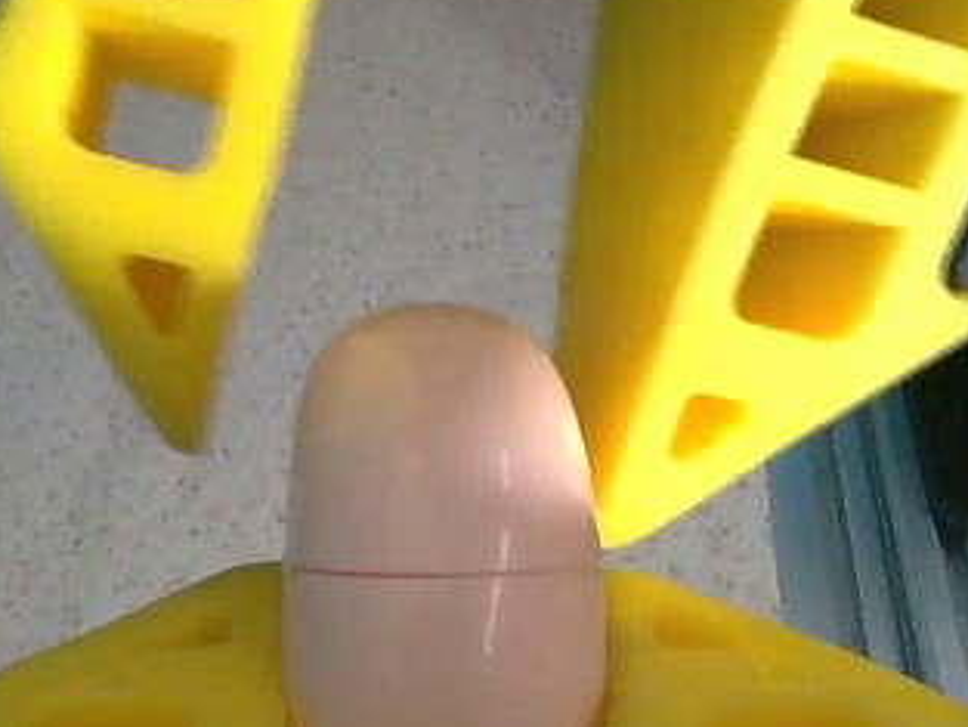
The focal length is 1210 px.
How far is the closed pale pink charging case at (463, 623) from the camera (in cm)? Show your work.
Actual size ≈ 1.8 cm
Opposite edges: (282, 623), (604, 623)
Size in pixels = 604 − 282 = 322 px
Distance = focal length × actual size / size in pixels = 1210 × 1.8 / 322 = 6.8 cm
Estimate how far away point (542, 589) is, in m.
0.066
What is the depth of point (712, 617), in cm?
7.7
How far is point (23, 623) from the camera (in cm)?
36.3
